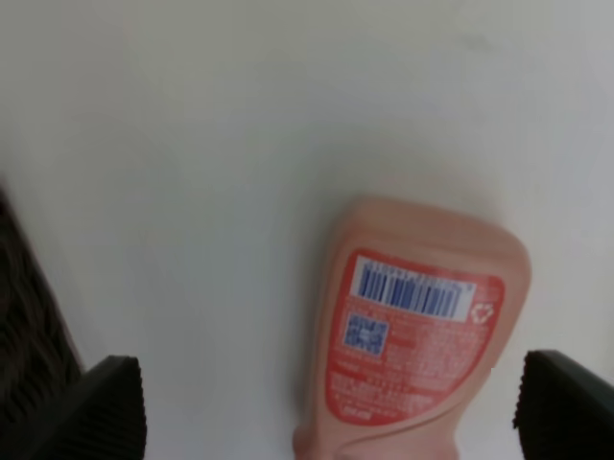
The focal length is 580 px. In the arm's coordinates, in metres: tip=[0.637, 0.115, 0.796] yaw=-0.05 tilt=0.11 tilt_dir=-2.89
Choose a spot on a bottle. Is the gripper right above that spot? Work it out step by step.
Bottle: at (413, 335)
Going straight down, the gripper lands at: (340, 267)
Gap right in the picture ≈ 0.021 m
Gap up in the picture ≈ -0.015 m
Picture right, in the arm's axes = (cos(yaw), sin(yaw)) = (cos(-0.05), sin(-0.05)) = (0.999, -0.050)
Picture up, in the arm's axes = (-sin(yaw), cos(yaw)) = (0.050, 0.999)
Move = gap right × picture right + gap up × picture up = 0.021 × (0.999, -0.050) + (-0.015) × (0.050, 0.999) = (0.020, -0.016) m
New position = tip + move = (0.637, 0.115) + (0.020, -0.016) = (0.657, 0.099) m
Distance to move = √(0.020² + (-0.016)²) = 0.026 m
Lined up (within 0.02 m)? 0.026 ≥ 0.02, so no
